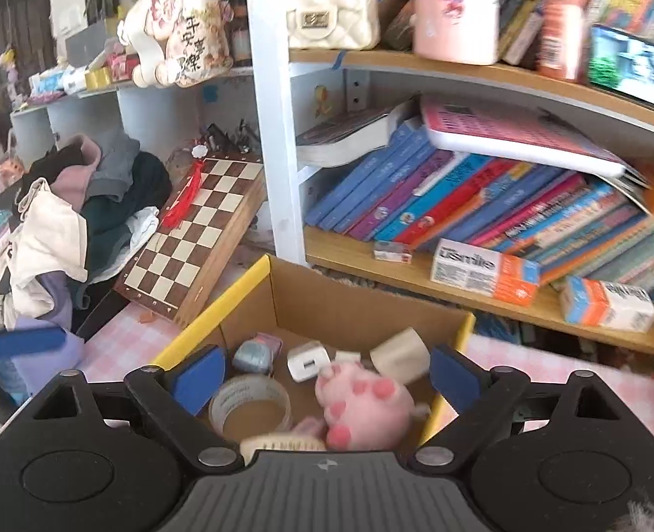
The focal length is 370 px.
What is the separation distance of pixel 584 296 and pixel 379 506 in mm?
476

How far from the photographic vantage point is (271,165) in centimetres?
46.0

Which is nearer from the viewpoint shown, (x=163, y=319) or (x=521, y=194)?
(x=521, y=194)

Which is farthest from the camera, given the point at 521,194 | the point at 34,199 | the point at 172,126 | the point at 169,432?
the point at 172,126

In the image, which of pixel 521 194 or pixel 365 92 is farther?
pixel 365 92

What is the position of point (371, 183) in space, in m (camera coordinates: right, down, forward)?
(0.064, -0.118, 0.517)

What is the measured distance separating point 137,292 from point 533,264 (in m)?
0.556

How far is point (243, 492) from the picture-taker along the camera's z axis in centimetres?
4.8

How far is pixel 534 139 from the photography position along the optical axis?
0.308 metres

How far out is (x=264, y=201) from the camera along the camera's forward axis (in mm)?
592

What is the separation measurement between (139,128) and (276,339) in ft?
1.826

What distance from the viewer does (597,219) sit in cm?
38.6

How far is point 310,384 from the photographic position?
404 mm

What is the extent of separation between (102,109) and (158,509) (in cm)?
119.4

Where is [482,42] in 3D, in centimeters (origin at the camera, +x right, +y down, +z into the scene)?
(14.8, -21.1, 28.0)

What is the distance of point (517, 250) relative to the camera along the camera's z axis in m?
0.464

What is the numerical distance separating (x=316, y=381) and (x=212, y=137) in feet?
1.908

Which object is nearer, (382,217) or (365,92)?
(382,217)

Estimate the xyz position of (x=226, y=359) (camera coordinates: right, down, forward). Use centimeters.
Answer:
(-11.2, 10.5, 39.6)

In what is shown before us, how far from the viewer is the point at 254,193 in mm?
536

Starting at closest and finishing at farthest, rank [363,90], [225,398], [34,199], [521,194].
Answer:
[225,398]
[521,194]
[34,199]
[363,90]

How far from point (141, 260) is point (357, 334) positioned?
1.110 ft

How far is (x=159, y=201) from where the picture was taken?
0.613m
